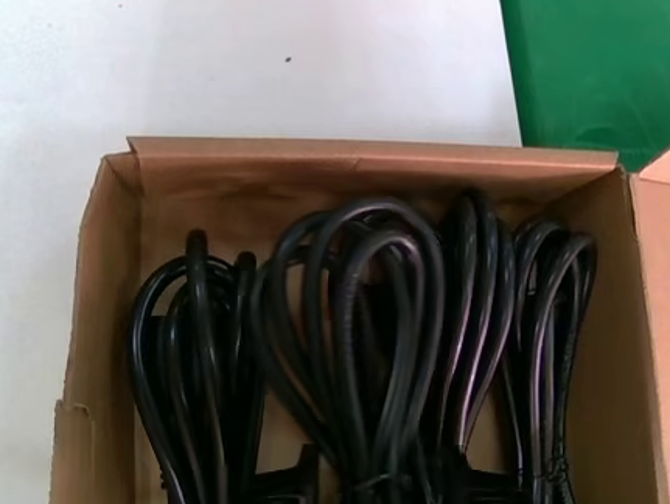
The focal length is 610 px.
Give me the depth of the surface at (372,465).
Roughly 167 millimetres from the viewpoint.
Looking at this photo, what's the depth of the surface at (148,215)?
It's 227 millimetres away.
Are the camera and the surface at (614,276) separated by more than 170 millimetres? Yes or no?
yes
